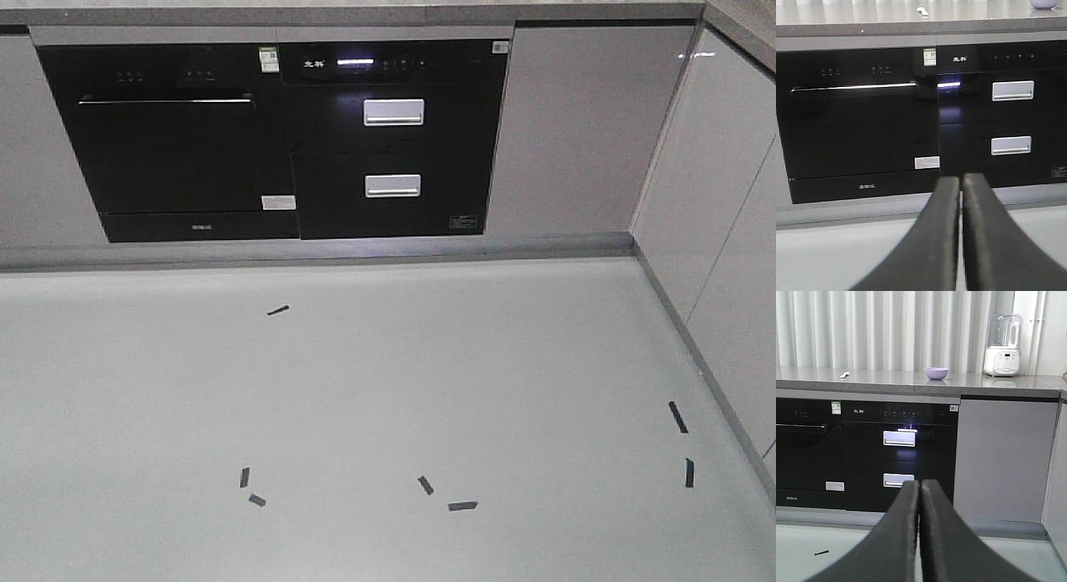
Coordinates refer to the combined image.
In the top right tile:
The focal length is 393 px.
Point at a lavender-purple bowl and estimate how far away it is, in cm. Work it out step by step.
Pixel: (1045, 1)
Endpoints: (1029, 1), (1059, 1)
Apparent size = 1059 - 1029 = 30 px
Actual size ≈ 11.6 cm
Depth = focal length · actual size / apparent size = 393 · 11.6 / 30 = 152.0 cm
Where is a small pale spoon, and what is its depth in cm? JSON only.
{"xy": [923, 10], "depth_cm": 155.9}
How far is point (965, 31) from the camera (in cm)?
140.9
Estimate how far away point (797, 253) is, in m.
1.458
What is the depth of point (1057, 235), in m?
1.534
